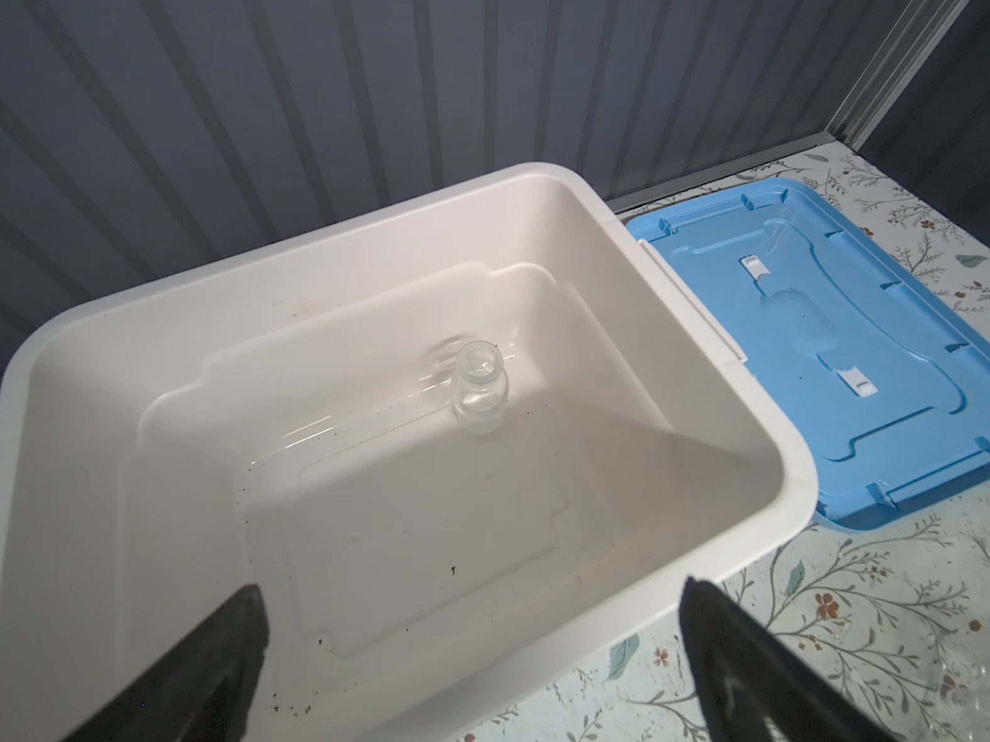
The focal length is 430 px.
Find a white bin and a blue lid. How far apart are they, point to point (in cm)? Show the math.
White bin: pixel (231, 438), depth ~ 32.5 cm
Blue lid: pixel (916, 412), depth ~ 36.2 cm
Difference across the image ~ 56.4 cm
Depth difference = 36.2 - 32.5 = 3.7 cm
Total distance = sqrt(difference across the image**2 + depth difference**2) = sqrt(56.4**2 + 3.7**2) = 56.5 cm
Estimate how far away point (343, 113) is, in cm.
35.0
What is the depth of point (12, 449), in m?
0.19
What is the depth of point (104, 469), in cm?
22.9
